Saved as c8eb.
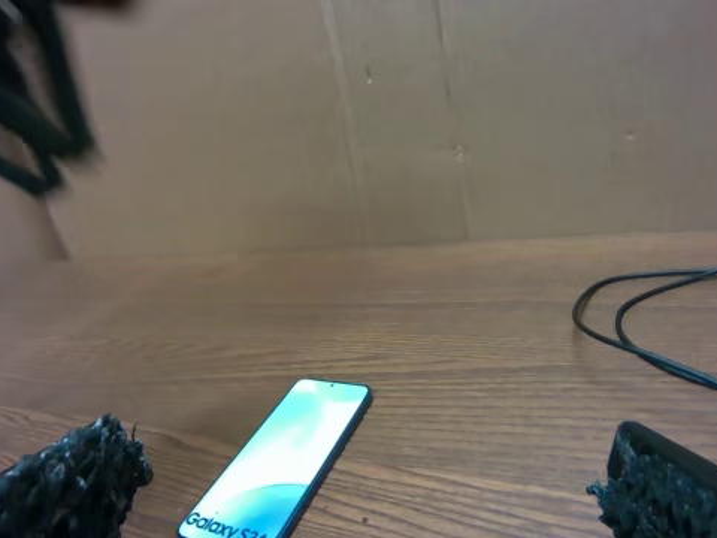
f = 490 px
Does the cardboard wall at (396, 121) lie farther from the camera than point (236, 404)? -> Yes.
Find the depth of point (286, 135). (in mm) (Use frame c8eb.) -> About 672 millimetres.
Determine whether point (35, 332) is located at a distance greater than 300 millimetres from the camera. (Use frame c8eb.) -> Yes.
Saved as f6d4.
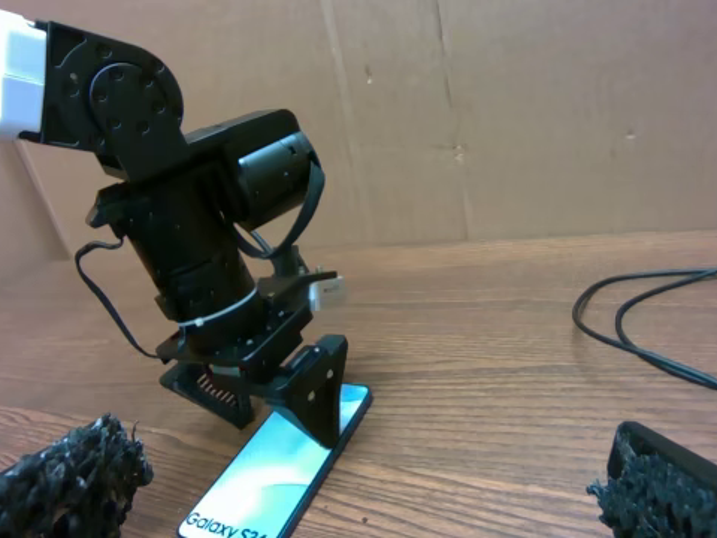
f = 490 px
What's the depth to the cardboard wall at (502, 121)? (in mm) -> About 558 millimetres.
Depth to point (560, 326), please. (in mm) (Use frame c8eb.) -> About 430 millimetres.
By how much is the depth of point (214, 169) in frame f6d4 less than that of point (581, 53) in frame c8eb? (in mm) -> 211 millimetres.
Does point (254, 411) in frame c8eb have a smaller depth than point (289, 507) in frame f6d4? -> No.
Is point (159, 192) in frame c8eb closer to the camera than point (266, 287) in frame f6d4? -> No.
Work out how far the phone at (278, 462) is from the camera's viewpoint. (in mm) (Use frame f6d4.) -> About 353 millimetres.
